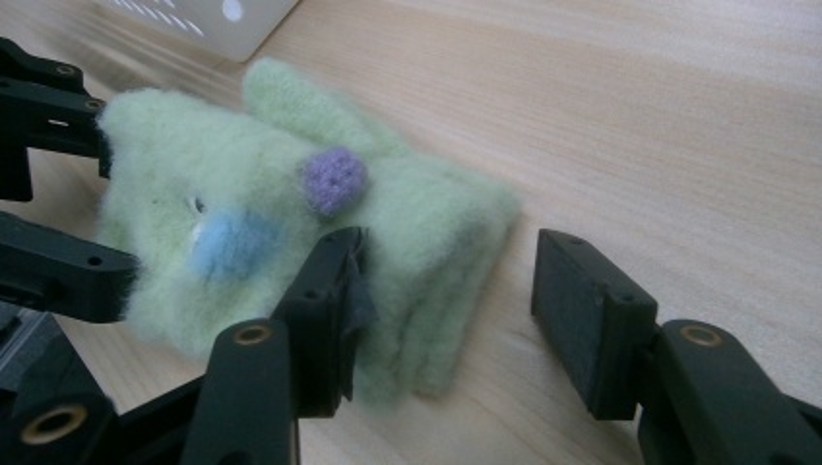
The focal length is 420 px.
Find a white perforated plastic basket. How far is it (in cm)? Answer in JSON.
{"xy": [223, 24], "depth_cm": 18.4}
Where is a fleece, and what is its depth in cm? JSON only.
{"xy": [237, 185], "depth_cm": 10.5}
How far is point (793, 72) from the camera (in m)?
0.11
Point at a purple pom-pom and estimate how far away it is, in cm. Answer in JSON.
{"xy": [334, 171], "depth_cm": 10.4}
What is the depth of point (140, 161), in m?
0.12
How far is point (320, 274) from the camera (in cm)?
7.5
